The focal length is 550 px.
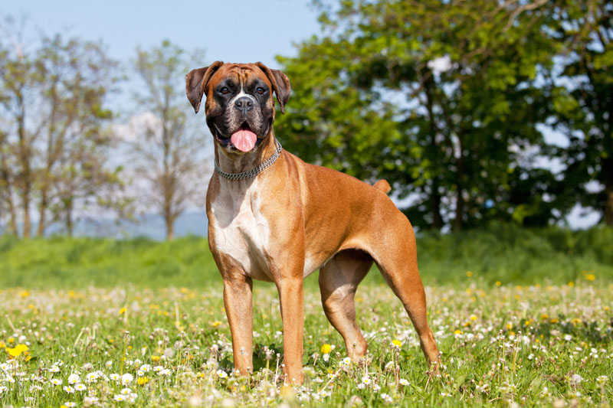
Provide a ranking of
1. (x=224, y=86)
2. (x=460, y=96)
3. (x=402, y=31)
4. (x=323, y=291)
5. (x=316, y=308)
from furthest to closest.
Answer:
(x=460, y=96) → (x=402, y=31) → (x=316, y=308) → (x=323, y=291) → (x=224, y=86)

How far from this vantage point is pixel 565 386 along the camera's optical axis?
341cm

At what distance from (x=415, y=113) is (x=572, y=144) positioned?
5.57 meters

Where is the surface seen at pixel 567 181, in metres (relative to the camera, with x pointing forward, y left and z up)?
(19.34, -9.10, 0.80)

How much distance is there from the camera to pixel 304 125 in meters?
19.9

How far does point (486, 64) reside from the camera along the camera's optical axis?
53.3 ft

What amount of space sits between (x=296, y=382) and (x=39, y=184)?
2312 cm

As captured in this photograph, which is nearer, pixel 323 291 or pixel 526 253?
pixel 323 291

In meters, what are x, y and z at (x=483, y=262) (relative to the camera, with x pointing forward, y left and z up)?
(13.54, -4.31, -1.44)

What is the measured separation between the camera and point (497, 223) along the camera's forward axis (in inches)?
659

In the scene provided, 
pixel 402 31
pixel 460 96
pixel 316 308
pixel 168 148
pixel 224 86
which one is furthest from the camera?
pixel 168 148

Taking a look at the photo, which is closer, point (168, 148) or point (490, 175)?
point (490, 175)

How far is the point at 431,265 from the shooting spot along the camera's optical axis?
13883 millimetres

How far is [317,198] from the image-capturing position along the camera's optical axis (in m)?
3.90

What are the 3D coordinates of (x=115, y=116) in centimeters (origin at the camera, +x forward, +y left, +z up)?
(2536, 874, 400)

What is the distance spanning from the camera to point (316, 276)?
44.3ft

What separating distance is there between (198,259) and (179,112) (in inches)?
548

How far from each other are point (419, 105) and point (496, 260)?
913 centimetres

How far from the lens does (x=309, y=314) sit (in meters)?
6.41

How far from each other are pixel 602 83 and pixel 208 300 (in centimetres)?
1434

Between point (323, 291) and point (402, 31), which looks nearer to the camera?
point (323, 291)

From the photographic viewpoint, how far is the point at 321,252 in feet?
13.0

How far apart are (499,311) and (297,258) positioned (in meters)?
3.82
